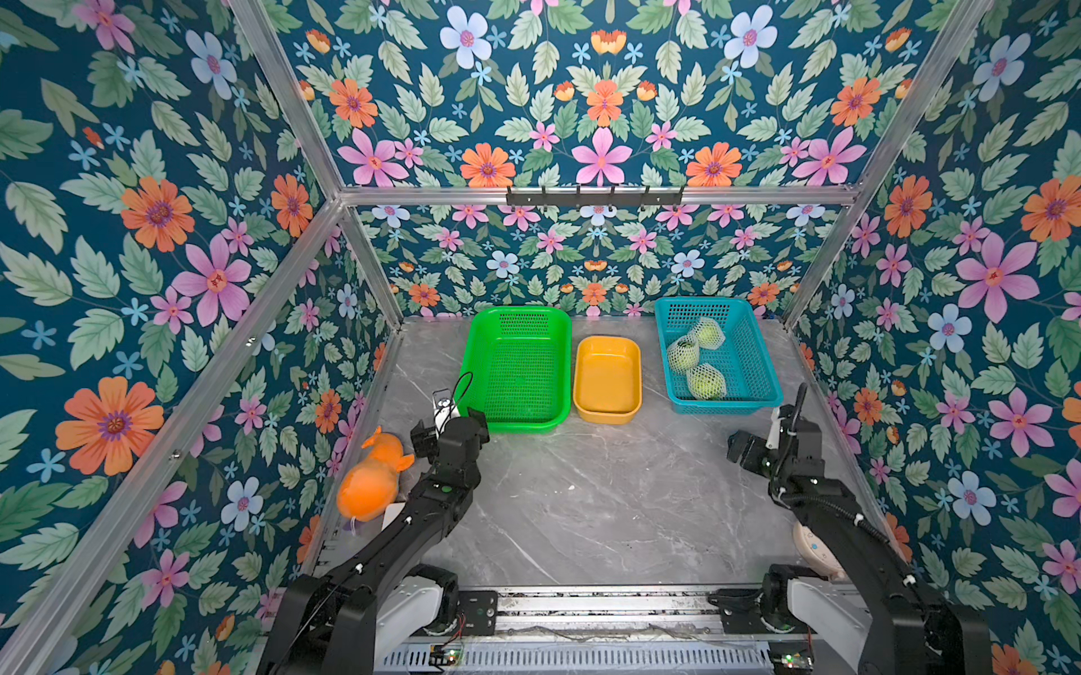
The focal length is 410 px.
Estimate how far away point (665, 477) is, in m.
0.931
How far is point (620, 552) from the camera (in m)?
0.825
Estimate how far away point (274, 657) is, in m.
0.407
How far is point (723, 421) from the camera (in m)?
1.013
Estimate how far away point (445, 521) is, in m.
0.598
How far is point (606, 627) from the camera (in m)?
0.742
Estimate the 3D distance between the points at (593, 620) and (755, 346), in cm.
72.8
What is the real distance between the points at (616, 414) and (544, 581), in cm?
37.8
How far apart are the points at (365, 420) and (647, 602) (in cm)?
79.8
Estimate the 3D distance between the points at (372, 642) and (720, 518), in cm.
67.8
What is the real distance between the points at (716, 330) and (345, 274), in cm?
96.3
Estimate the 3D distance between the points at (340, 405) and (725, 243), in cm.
105.3
